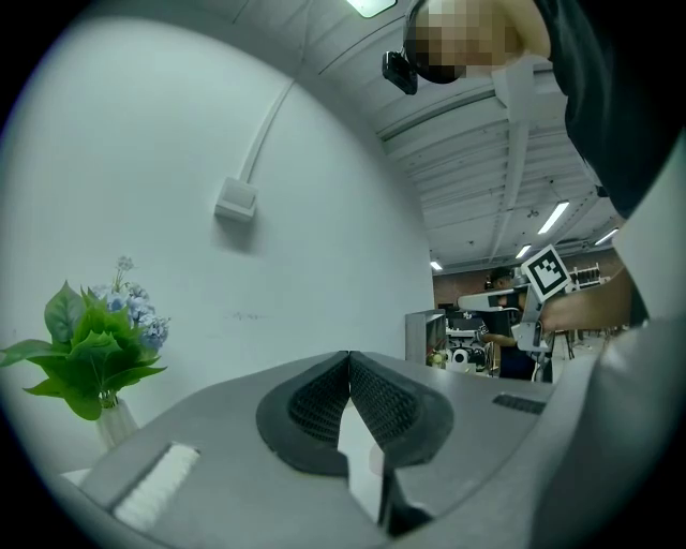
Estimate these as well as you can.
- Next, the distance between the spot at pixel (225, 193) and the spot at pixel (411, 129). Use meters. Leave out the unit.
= 1.591
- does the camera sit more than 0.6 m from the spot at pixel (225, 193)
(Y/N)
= N
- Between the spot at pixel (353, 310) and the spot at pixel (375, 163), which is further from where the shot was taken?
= spot at pixel (375, 163)
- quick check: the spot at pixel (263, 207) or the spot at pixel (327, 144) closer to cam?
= spot at pixel (263, 207)
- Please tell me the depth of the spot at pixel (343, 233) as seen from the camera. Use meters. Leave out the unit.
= 0.652
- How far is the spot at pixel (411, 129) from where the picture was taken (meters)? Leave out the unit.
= 1.080
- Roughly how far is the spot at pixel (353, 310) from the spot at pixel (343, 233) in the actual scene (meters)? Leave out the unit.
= 0.316
